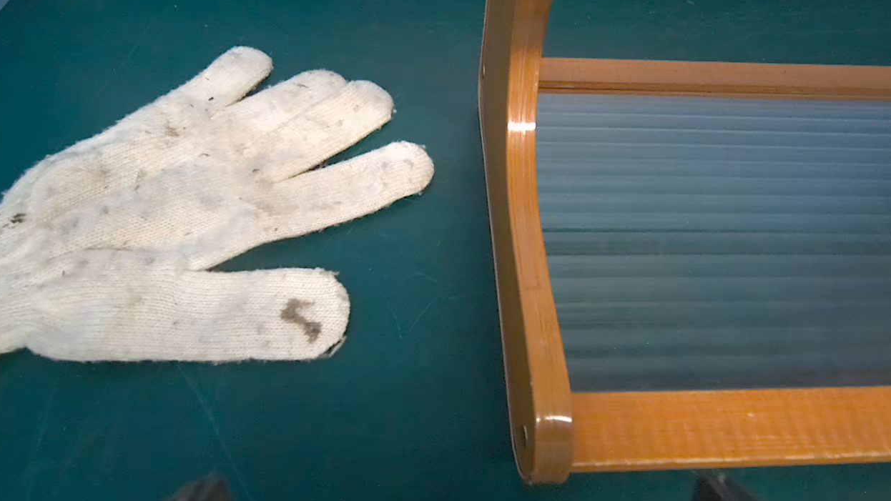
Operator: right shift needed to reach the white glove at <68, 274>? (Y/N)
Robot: N
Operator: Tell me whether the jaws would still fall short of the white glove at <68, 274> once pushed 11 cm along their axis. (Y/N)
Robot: N
